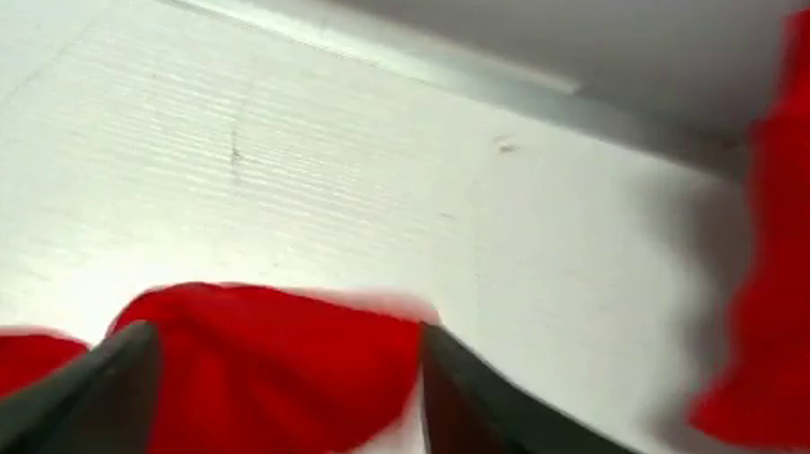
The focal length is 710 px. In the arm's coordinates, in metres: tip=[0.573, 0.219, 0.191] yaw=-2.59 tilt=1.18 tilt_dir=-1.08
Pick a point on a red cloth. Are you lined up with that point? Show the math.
Red cloth: at (805, 386)
Where the gripper would land if lowered straight down: (256, 403)
Error right in the image ≈ 0.203 m
Error up in the image ≈ 0.004 m
Image right, in the arm's axes = (cos(yaw), sin(yaw)) = (cos(-2.59), sin(-2.59)) = (-0.852, -0.524)
Image up, in the arm's axes = (-sin(yaw), cos(yaw)) = (0.524, -0.852)
Move = error right · image right + error up · image up = 0.203 · (-0.852, -0.524) + 0.004 · (0.524, -0.852) = (-0.171, -0.110) m
Goal = tip + move = (0.573, 0.219) + (-0.171, -0.110) = (0.402, 0.109) m
Length of the move = √((-0.171)² + (-0.110)²) = 0.203 m
Lined up (within 0.02 m)? 0.203 ≥ 0.02, so no
